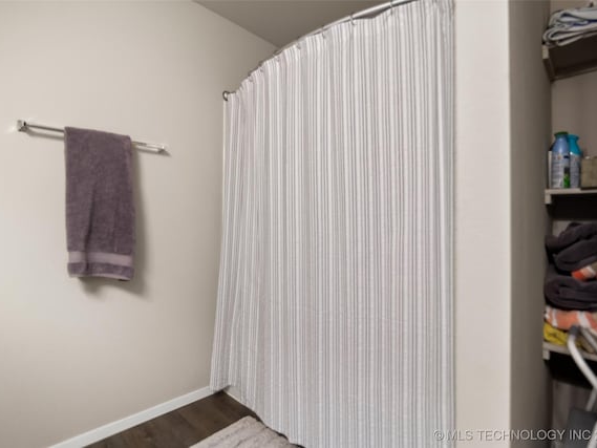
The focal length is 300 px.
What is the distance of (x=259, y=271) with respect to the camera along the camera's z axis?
5.23 feet

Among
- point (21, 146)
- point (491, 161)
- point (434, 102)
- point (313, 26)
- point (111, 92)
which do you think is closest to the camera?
point (491, 161)

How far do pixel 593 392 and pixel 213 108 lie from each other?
2323mm

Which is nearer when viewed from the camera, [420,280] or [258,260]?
[420,280]

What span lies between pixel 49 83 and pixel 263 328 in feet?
5.05

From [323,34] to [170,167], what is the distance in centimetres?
109

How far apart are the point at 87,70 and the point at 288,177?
3.68 feet

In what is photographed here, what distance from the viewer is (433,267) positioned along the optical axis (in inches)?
40.3

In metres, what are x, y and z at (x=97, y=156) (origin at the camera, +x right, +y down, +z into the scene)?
(-0.97, -0.32, 1.44)

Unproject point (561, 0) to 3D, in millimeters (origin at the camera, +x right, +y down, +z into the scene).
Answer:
(1211, -1030, 1441)

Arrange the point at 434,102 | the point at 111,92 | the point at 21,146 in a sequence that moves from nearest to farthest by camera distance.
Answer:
the point at 434,102
the point at 21,146
the point at 111,92

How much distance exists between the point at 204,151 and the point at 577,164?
73.2 inches

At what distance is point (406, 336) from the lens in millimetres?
1077

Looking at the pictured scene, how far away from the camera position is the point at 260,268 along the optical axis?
159 centimetres

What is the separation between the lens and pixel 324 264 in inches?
51.1

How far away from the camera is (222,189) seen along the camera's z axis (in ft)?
6.58

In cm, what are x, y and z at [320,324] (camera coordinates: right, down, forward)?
(9, 43, 131)

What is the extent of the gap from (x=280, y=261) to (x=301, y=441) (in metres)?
0.82

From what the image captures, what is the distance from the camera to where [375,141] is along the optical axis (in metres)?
1.16

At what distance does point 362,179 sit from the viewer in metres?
1.19

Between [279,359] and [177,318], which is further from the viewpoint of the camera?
[177,318]

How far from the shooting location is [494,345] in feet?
2.64

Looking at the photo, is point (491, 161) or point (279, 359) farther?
point (279, 359)
